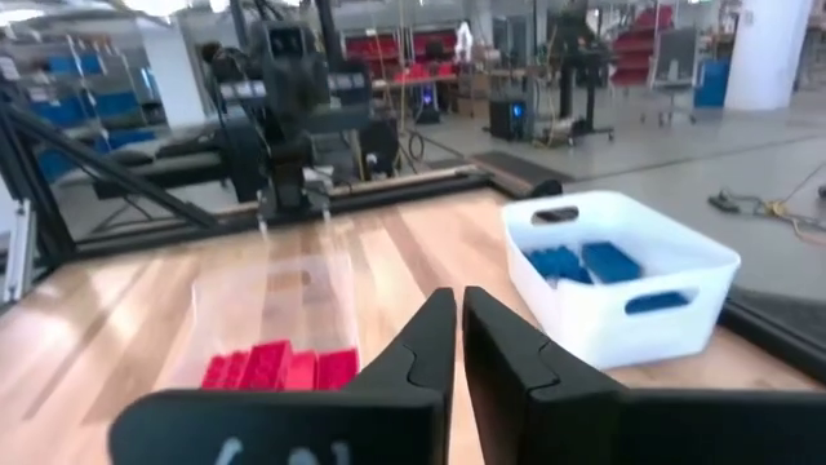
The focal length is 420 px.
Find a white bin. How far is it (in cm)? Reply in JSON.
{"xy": [671, 310], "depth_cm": 30.9}
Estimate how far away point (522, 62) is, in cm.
474.3
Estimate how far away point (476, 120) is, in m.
4.912
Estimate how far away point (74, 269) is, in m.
0.626
